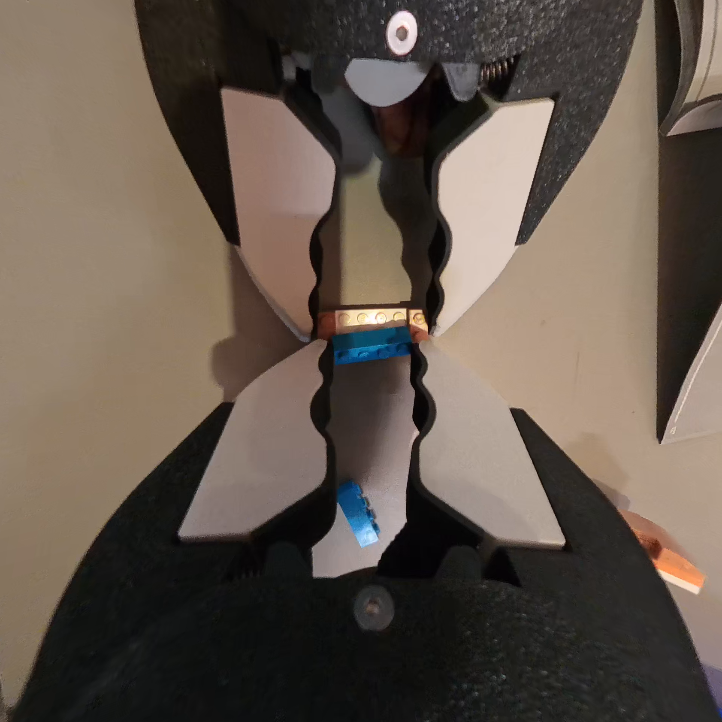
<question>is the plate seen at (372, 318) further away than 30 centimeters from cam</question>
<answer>no</answer>
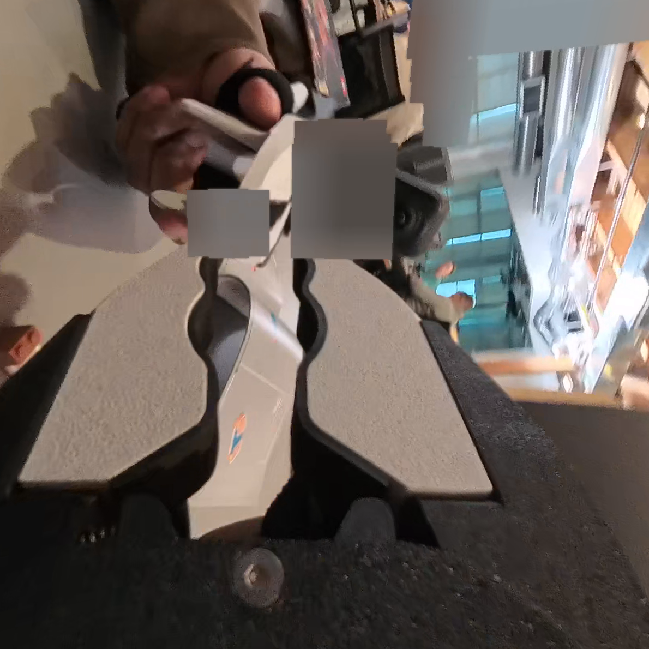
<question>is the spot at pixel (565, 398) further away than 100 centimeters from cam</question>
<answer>no</answer>
